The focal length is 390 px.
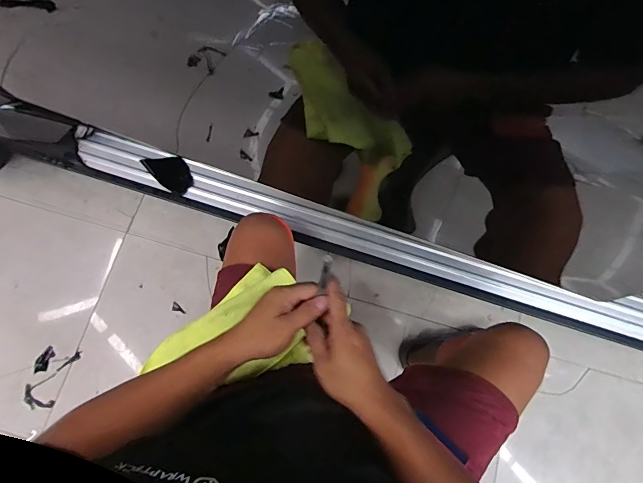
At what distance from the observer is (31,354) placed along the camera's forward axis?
114.5cm

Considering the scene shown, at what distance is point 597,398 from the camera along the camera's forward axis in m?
1.081

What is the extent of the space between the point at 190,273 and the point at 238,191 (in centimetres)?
40.4

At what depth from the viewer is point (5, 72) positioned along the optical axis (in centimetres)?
136.2

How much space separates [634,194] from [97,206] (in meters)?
1.695

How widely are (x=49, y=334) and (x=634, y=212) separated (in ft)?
6.065

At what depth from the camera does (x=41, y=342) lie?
115.1cm

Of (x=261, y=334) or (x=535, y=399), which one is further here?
(x=535, y=399)

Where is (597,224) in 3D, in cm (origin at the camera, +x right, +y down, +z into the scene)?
(95.7, -5.9, 135.1)

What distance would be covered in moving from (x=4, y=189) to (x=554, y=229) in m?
1.511

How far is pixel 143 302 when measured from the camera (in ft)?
3.832

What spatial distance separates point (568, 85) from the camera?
59.2 cm

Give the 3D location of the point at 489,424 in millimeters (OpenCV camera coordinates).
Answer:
(255, 277, 589)

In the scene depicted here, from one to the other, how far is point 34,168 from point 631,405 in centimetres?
190.5

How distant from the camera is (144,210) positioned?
122.3cm

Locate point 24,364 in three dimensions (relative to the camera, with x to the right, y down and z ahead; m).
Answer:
(-0.868, 0.360, 1.140)

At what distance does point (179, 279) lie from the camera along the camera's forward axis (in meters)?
1.180

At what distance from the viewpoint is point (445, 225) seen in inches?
47.57

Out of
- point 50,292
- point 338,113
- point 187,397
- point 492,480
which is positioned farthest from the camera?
point 50,292

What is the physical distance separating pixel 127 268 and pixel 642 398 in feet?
4.987

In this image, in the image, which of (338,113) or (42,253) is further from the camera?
(42,253)

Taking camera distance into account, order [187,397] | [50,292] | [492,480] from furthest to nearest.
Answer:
[50,292], [492,480], [187,397]
